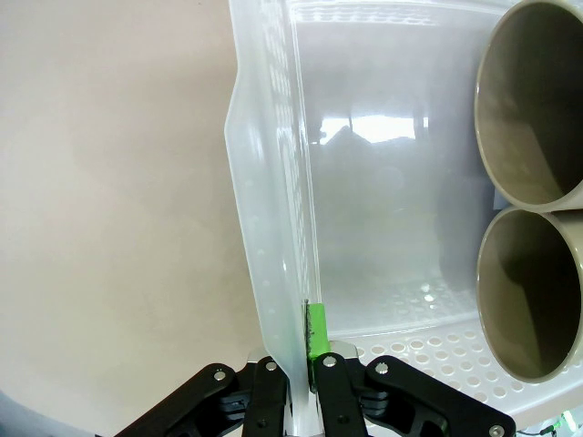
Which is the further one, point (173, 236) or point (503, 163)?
point (173, 236)

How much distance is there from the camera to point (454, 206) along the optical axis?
0.532 feet

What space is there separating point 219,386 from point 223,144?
111 millimetres

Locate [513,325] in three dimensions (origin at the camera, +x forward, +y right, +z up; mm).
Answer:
(141, 118, -54)

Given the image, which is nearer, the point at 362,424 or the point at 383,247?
the point at 362,424

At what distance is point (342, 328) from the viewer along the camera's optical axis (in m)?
0.19

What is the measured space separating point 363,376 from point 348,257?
0.09m

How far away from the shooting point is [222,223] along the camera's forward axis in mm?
171

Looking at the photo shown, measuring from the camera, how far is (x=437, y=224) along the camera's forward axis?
0.17 m

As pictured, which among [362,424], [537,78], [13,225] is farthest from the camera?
[13,225]

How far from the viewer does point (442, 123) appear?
14.6cm

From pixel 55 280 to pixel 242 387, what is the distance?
184 mm

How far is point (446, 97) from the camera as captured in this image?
14.2cm

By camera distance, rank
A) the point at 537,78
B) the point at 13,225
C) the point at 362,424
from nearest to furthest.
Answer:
1. the point at 362,424
2. the point at 537,78
3. the point at 13,225

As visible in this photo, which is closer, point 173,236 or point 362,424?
point 362,424

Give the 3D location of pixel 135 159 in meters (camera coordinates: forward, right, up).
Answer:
(0.161, -0.083, 0.034)

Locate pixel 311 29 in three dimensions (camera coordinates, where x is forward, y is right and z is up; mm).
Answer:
(135, 10, 90)

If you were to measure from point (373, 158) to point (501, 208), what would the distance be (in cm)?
8.6

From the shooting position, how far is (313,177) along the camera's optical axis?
16.0 cm

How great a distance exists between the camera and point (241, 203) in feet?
0.27

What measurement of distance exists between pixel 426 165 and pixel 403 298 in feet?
0.26

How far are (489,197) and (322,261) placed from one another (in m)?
0.10

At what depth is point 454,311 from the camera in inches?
7.33
